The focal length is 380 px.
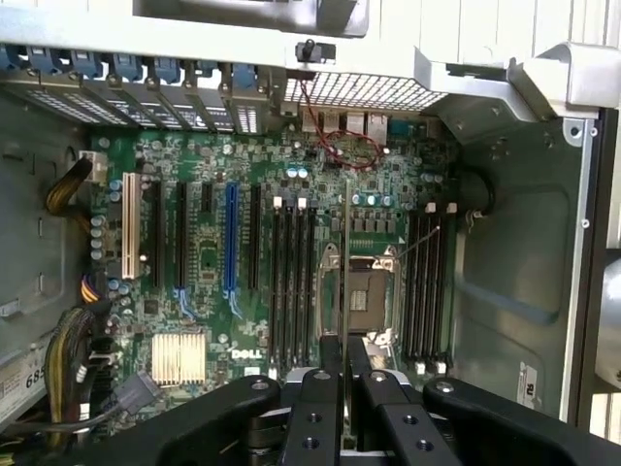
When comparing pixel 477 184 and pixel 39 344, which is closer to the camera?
pixel 39 344

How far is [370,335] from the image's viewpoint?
0.355 m

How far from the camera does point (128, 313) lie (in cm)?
32.7

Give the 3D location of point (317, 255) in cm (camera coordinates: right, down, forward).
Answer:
(0.7, 1.6, 34.4)

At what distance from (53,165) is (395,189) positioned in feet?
0.900

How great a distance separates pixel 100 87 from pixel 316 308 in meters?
0.234

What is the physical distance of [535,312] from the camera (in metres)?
0.255

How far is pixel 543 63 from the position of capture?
0.201 meters

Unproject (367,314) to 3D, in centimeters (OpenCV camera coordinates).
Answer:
(5.3, 7.1, 35.3)

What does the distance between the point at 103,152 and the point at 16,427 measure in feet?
0.676

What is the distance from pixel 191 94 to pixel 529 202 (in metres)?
0.233

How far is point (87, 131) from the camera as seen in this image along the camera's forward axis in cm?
31.3

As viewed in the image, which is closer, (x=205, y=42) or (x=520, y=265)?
(x=205, y=42)

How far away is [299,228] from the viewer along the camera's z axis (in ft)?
1.106

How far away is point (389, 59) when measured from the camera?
0.620 feet

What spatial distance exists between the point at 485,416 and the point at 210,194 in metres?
0.276

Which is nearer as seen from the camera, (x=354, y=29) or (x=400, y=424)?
(x=400, y=424)

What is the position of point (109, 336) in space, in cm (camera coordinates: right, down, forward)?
(-17.2, 8.5, 32.5)

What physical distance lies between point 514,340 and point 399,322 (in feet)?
0.349

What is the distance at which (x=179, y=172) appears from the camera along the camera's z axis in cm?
32.4

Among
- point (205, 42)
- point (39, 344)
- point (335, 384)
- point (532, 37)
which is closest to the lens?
point (335, 384)

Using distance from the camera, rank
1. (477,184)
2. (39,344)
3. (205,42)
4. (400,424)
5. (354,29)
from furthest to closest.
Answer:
(354,29) → (477,184) → (39,344) → (205,42) → (400,424)

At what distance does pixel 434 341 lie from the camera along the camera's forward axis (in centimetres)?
36.3
